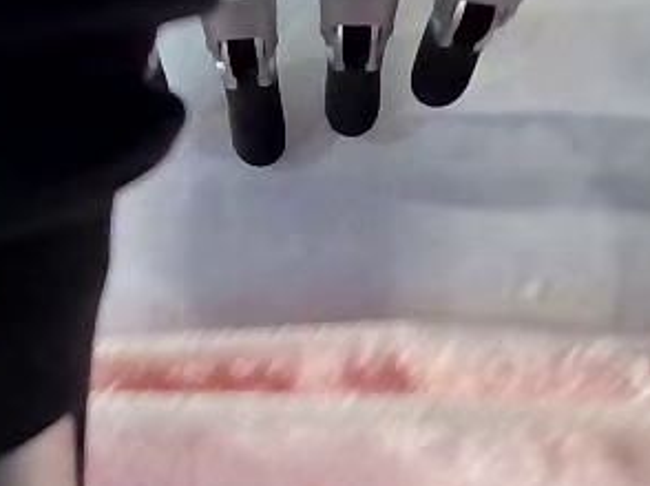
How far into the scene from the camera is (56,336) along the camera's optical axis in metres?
0.056

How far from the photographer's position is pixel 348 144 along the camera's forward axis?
0.166 m

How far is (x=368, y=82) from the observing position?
0.153 metres

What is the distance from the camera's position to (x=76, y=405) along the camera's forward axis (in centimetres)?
6.1

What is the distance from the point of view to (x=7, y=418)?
54 millimetres

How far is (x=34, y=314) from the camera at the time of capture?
53 millimetres

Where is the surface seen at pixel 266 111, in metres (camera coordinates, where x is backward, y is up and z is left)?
(-0.153, 0.030, 0.014)

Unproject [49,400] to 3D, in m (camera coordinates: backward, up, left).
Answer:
(-0.057, -0.014, 0.024)

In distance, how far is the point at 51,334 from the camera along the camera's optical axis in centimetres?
5.5

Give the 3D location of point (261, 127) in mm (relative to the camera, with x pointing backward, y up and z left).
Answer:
(-155, 27, 15)

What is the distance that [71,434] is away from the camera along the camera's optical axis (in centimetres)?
6.2

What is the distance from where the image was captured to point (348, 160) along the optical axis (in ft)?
0.545
